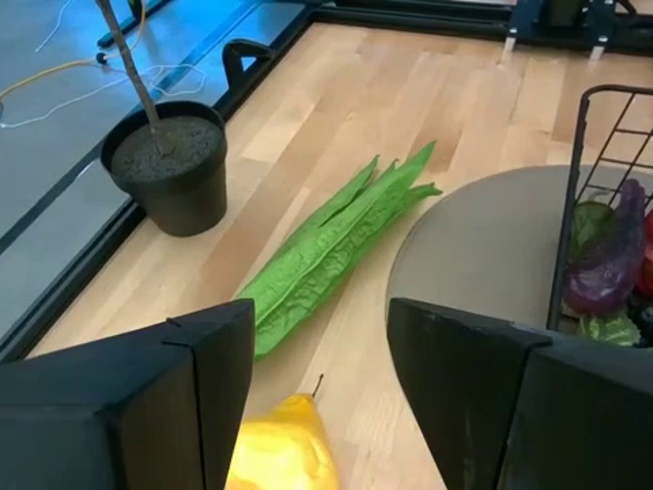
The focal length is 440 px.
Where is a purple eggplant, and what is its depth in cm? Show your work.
Position in the image: (606, 266)
Endpoints: (590, 238), (640, 262)
Size in pixels = √((640 - 590)² + (262 - 238)²) = 55 px
Actual size ≈ 3.9 cm
Depth = focal length · actual size / size in pixels = 440 · 3.9 / 55 = 31.2 cm
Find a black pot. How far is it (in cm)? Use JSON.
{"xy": [182, 199], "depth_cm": 44.8}
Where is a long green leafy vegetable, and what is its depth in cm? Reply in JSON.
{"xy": [314, 259], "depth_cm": 39.3}
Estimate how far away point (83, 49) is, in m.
2.99
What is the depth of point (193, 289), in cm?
46.2
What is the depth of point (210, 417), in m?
0.07
